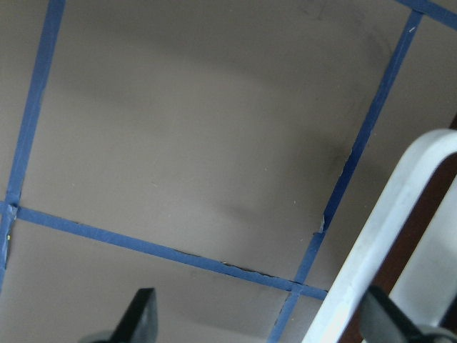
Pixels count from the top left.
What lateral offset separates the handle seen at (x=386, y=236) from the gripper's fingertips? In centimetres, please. Right by 5.9 cm
